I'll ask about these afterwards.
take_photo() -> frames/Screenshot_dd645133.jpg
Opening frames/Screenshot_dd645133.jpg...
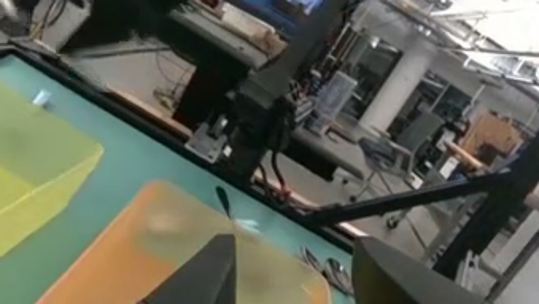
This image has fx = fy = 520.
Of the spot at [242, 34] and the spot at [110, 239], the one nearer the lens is the spot at [110, 239].
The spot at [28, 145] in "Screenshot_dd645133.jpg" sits 462 mm from the camera.
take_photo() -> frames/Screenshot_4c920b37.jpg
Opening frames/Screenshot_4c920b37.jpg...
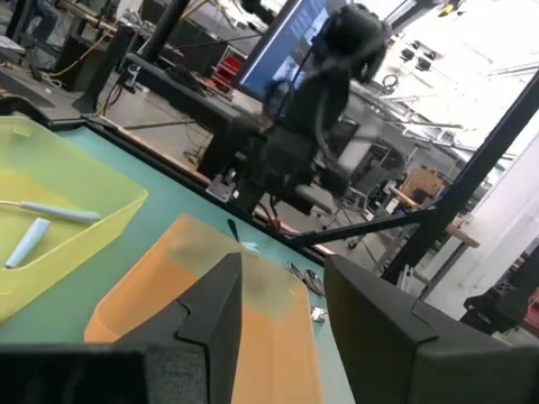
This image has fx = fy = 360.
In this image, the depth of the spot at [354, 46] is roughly 428 mm.
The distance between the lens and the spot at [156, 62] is 1137 mm.
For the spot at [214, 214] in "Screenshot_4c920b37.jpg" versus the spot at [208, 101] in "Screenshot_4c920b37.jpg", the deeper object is the spot at [208, 101] in "Screenshot_4c920b37.jpg".
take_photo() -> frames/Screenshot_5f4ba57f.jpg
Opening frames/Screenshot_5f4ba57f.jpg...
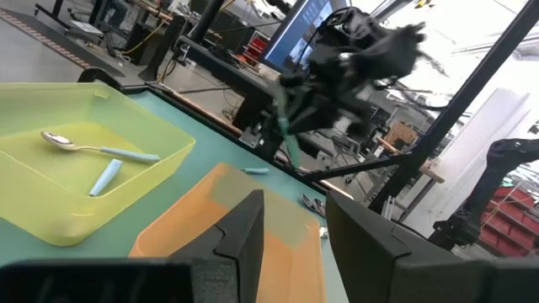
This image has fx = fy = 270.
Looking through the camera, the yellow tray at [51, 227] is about 252 mm away.
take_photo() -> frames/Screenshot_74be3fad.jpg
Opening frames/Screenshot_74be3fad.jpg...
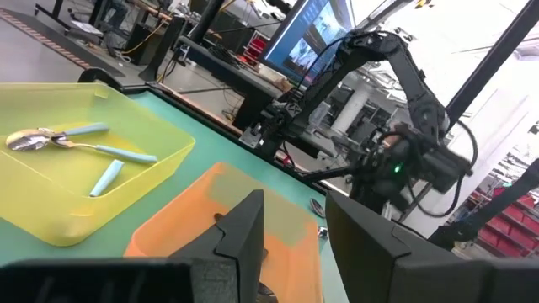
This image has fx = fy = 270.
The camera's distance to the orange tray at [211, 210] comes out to 434 mm.
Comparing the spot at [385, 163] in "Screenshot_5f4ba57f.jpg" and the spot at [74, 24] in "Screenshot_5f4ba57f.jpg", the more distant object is the spot at [74, 24] in "Screenshot_5f4ba57f.jpg".
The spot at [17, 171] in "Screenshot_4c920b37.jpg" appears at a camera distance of 458 mm.
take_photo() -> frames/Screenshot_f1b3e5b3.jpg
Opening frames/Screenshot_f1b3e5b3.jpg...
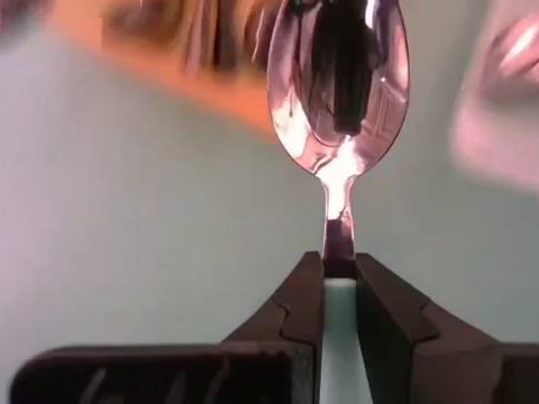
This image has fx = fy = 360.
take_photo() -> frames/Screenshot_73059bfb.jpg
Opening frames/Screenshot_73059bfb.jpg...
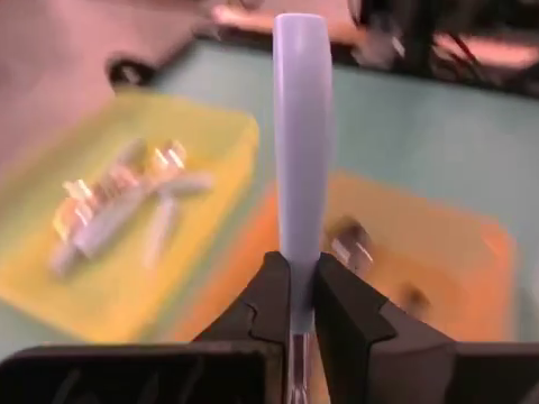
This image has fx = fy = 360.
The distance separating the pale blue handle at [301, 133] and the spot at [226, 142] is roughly 337 mm.
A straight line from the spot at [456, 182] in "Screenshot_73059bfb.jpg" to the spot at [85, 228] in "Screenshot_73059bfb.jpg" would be 410 mm long.
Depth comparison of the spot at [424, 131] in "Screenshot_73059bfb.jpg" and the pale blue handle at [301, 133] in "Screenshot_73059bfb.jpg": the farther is the spot at [424, 131] in "Screenshot_73059bfb.jpg".
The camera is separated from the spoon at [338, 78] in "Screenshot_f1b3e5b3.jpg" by 109 mm.
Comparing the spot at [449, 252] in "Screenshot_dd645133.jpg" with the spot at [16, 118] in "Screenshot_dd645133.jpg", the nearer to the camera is the spot at [16, 118] in "Screenshot_dd645133.jpg".
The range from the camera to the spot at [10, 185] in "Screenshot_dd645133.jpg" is 455 mm.
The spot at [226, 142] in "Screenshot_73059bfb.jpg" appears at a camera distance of 408 mm.
